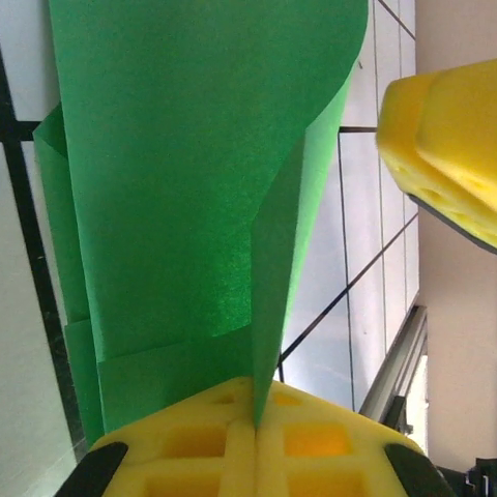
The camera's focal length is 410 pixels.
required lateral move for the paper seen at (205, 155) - Left.
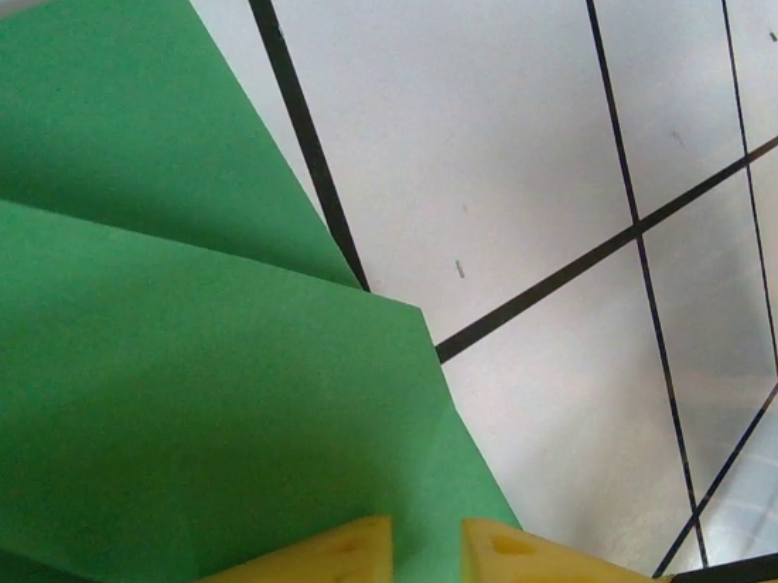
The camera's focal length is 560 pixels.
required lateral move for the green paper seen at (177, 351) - Left.
